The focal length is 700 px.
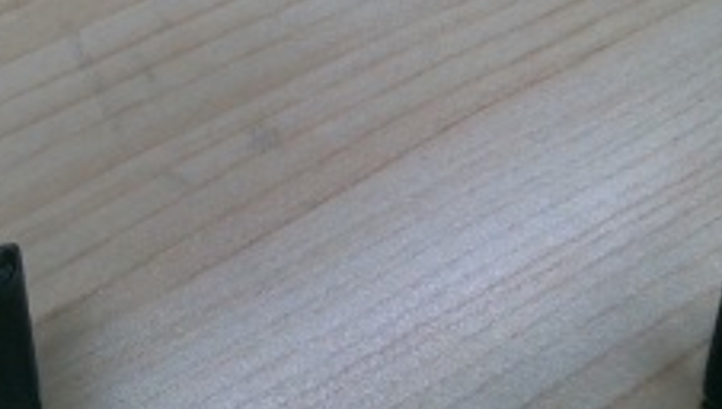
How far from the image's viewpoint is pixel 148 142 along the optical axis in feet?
0.373

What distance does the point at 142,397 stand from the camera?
0.309 ft

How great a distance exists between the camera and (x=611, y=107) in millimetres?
123

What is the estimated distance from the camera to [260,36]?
0.126m

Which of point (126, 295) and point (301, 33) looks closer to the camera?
point (126, 295)

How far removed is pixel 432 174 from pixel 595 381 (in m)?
0.040

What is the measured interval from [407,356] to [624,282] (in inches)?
1.39

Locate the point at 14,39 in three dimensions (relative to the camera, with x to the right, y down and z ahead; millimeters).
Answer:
(-63, -30, 122)

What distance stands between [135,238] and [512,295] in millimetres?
58

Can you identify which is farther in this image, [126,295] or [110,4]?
[110,4]

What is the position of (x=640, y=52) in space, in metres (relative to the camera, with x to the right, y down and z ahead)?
(0.049, -0.027, 0.129)

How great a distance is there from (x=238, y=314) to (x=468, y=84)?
0.186 feet

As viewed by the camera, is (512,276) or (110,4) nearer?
(512,276)

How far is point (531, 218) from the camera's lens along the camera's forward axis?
11.2cm

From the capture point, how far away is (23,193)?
0.353 ft

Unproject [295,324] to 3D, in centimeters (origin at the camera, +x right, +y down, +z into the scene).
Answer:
(-1.0, 1.8, 10.1)

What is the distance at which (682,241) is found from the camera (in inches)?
4.40

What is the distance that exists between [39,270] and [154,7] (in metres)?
0.054

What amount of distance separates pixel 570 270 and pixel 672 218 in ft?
0.064

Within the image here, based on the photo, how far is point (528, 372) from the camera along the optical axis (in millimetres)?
100

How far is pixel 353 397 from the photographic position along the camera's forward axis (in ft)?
0.317
